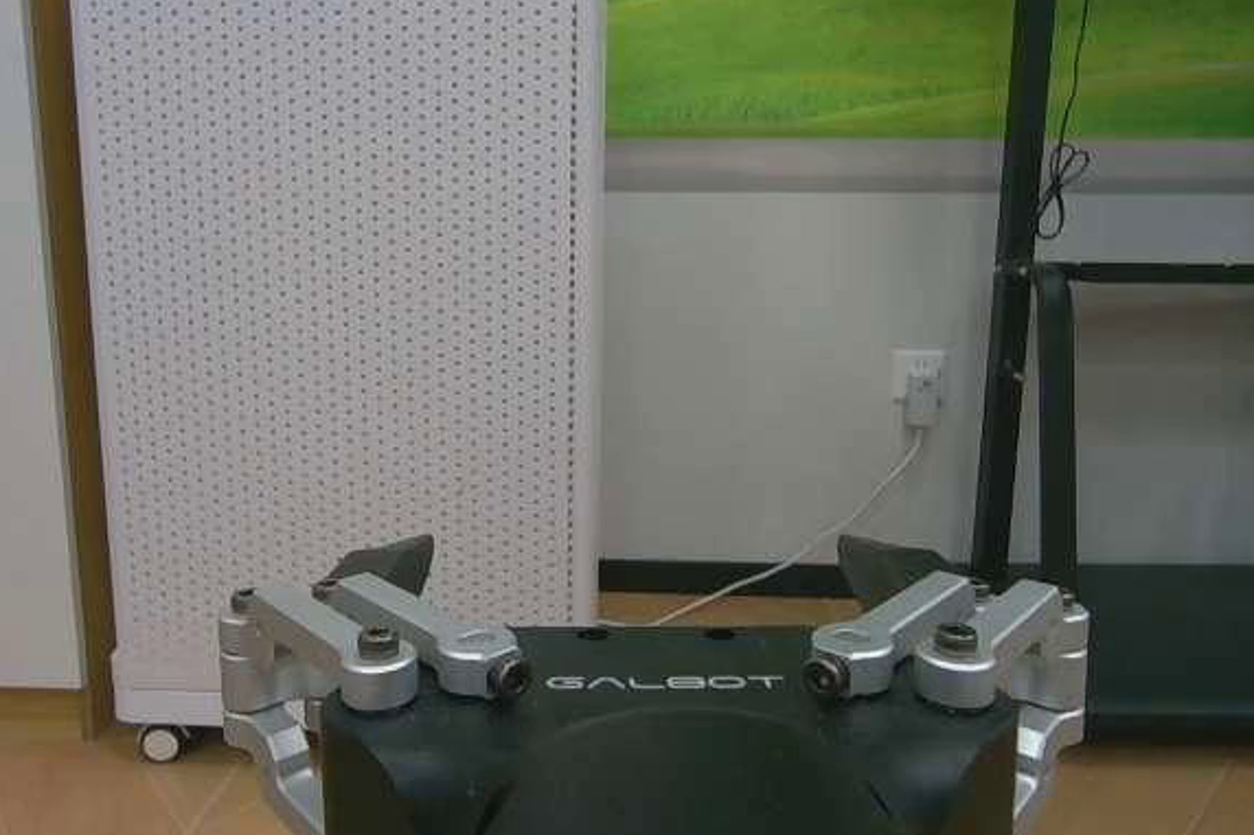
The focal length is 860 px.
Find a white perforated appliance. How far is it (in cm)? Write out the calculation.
Location: (338, 14)
Opposite edges: (90, 269), (597, 269)
Size in the image = 597 − 90 = 507 px
True size ≈ 54.4 cm
Depth = focal length × true size ÷ size in the image = 860 × 54.4 ÷ 507 = 92.3 cm
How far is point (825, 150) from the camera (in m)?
1.37
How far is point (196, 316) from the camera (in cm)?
92.1
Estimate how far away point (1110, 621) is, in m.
1.21
